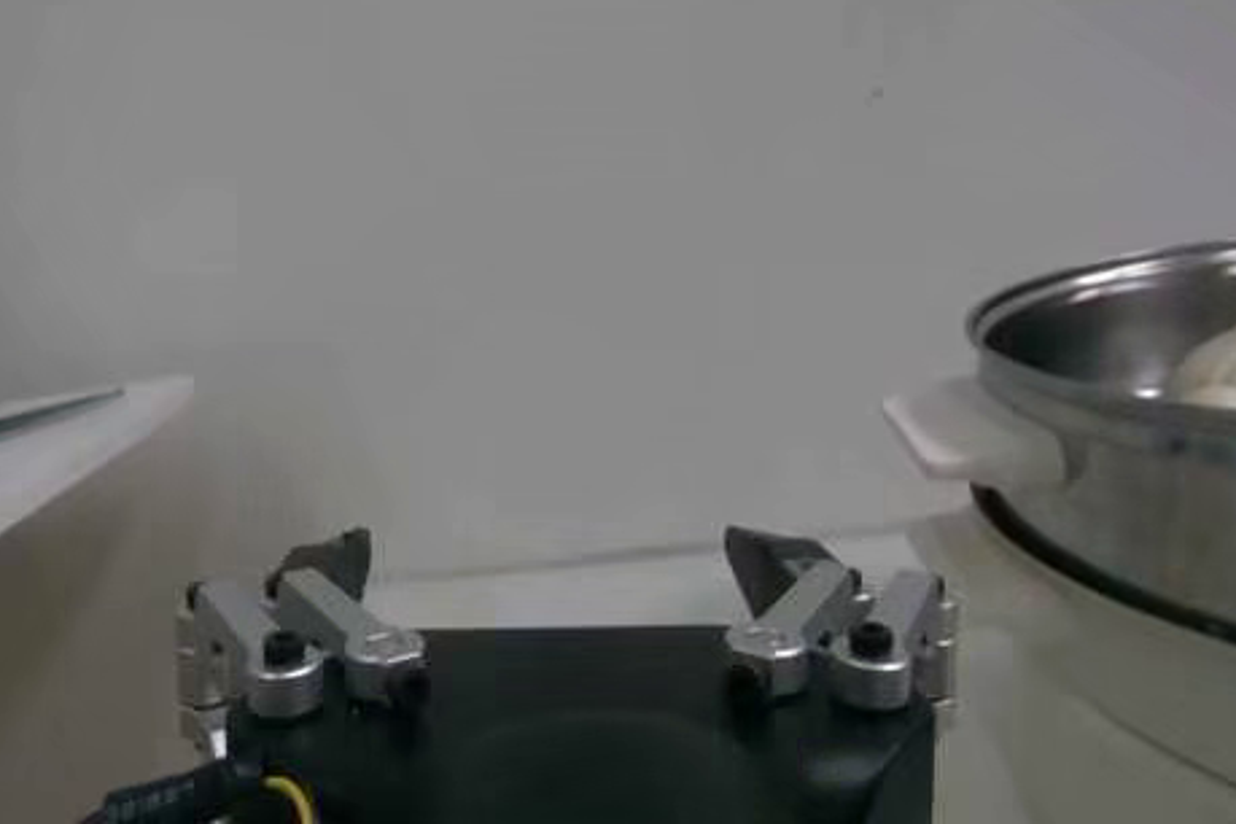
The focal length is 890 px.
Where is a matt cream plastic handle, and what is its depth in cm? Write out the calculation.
Location: (970, 440)
Edges: (898, 433), (1048, 433)
Span in pixels = 1048 - 898 = 150 px
Physical span: about 5.4 cm
Depth = focal length * physical span / span in pixels = 890 * 5.4 / 150 = 32.0 cm
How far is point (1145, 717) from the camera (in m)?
0.301
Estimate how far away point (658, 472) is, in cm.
70.7
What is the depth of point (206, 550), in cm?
78.2
